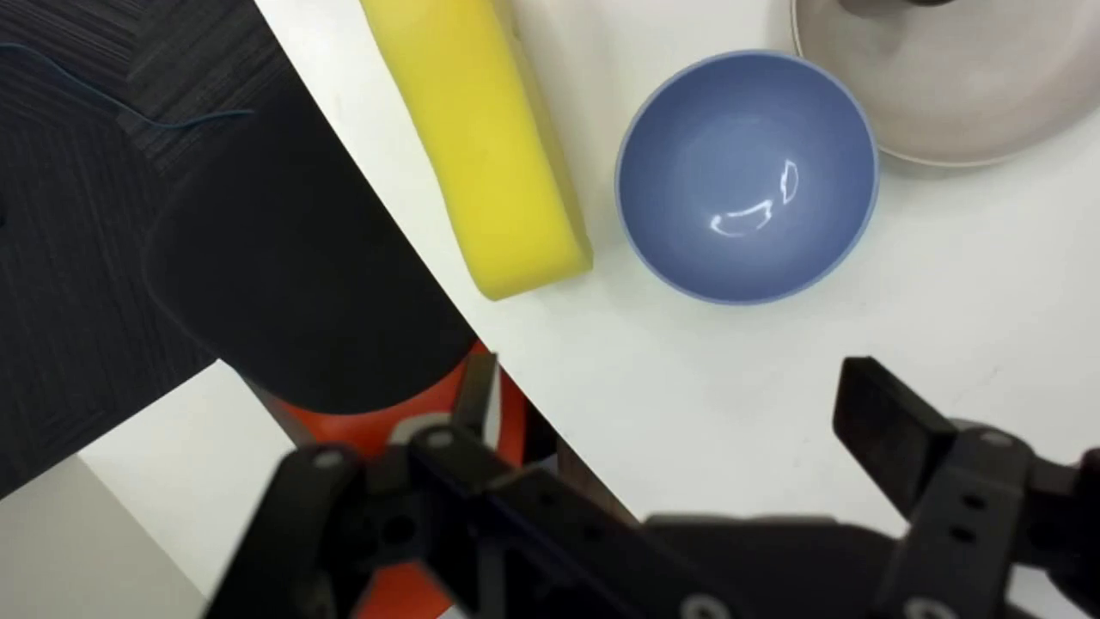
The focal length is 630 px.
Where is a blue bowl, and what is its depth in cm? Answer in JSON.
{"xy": [744, 173], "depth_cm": 43.5}
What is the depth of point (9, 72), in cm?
123.1
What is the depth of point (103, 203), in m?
1.289
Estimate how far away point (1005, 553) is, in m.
0.082
